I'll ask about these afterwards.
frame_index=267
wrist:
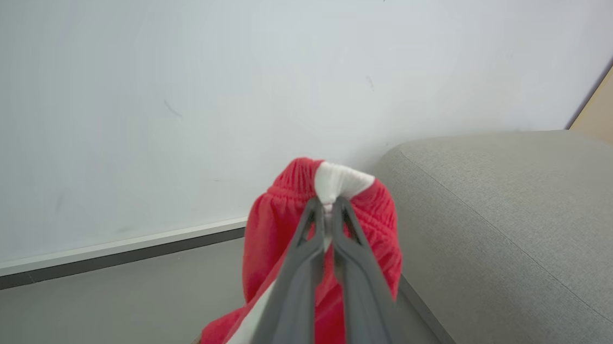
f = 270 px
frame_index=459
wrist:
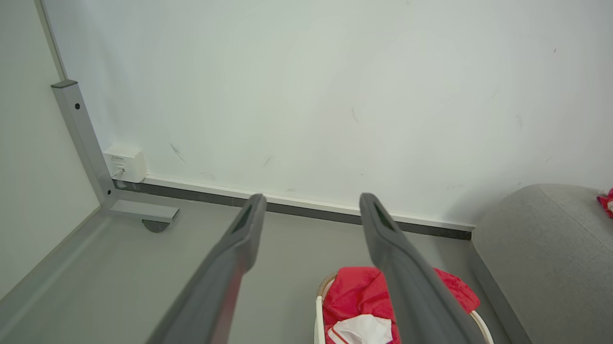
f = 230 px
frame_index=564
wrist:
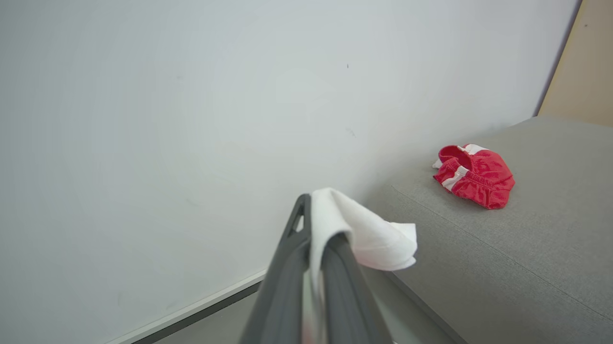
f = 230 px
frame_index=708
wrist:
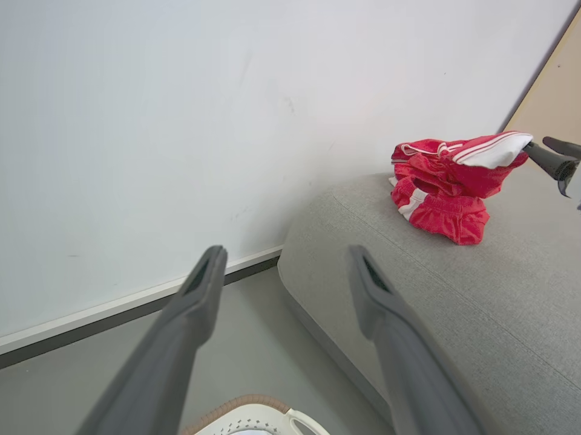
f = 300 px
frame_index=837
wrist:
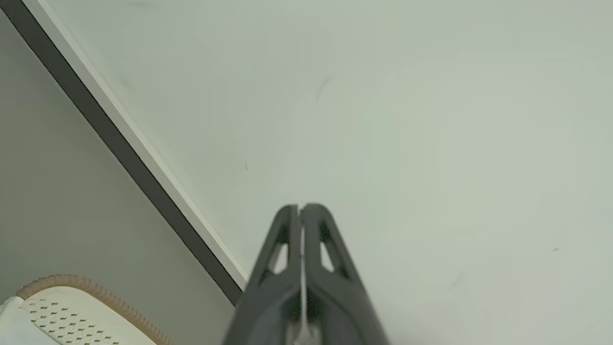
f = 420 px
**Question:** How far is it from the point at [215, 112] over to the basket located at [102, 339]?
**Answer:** ~34.7 cm

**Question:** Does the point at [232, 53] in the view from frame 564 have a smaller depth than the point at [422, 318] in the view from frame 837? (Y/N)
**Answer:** Y

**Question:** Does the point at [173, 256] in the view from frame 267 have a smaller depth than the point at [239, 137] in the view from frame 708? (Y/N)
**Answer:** N

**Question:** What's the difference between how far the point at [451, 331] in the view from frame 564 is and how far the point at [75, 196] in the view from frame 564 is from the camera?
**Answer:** ~15.3 cm

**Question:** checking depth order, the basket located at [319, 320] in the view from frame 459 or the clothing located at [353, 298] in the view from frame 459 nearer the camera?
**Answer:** The basket

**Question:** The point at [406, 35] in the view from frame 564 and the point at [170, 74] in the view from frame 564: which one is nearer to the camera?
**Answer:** The point at [170, 74] in the view from frame 564

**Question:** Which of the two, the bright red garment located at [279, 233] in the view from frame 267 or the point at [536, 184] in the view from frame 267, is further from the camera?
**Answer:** The point at [536, 184] in the view from frame 267

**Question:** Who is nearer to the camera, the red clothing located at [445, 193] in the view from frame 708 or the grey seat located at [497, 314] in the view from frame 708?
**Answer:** The grey seat

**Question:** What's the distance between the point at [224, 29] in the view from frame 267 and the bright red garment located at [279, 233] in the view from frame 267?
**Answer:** ~45.9 cm

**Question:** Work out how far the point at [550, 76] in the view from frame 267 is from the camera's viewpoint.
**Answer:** ~99.4 cm

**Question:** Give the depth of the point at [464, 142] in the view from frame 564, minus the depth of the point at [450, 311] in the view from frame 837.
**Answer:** 20.9 cm

